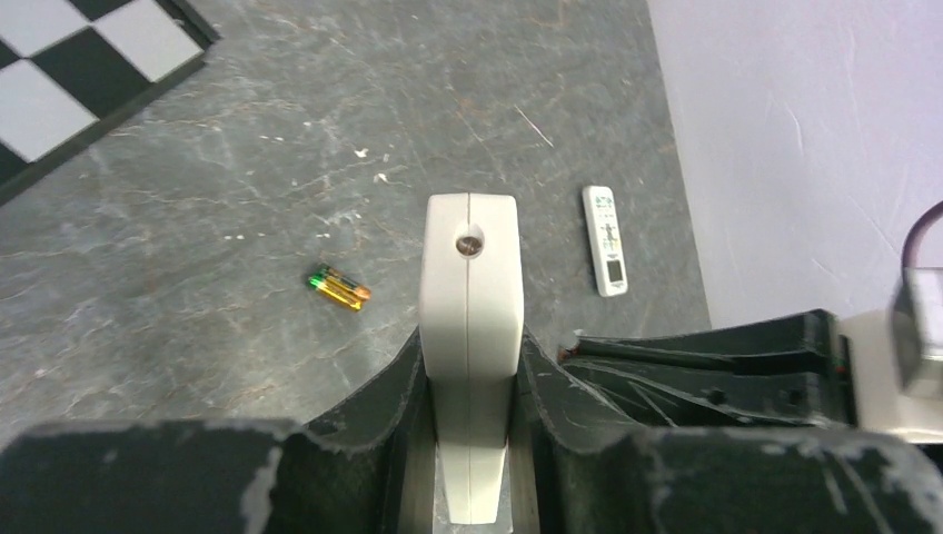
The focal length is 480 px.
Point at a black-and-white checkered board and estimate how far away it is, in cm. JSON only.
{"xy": [89, 50], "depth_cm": 24.0}
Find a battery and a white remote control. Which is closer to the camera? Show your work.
Battery: at (331, 284), depth ≈ 34.2 cm
White remote control: at (597, 195), depth ≈ 57.2 cm
Comparison: 34.2 < 57.2
Answer: battery
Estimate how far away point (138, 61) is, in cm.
25.3
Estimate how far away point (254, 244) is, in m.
0.317
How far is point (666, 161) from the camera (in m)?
0.762
